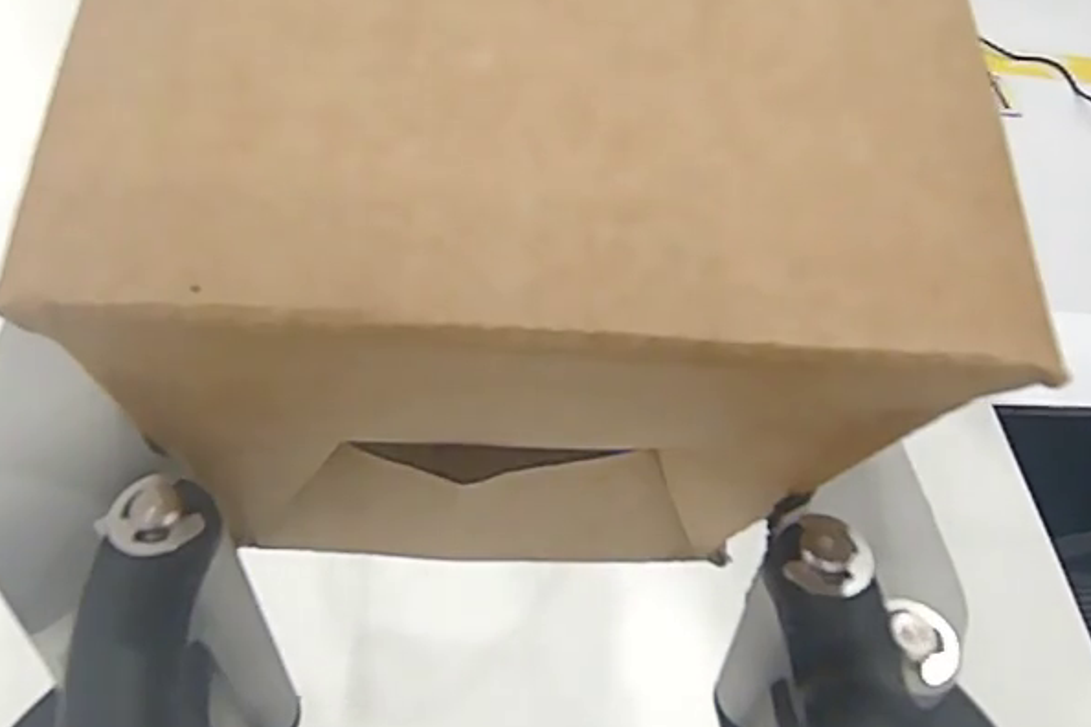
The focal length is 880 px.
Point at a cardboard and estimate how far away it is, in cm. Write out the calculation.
Position in the image: (520, 155)
Opposite edges: (56, 90), (1007, 160)
Apparent span = √((1007 - 56)² + (160 - 90)²) = 954 px
Real span ≈ 8.2 cm
Distance = focal length × real span / apparent span = 880 × 8.2 / 954 = 7.6 cm
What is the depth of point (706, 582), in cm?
30.5
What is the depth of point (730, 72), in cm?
7.5
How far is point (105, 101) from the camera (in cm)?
7.1
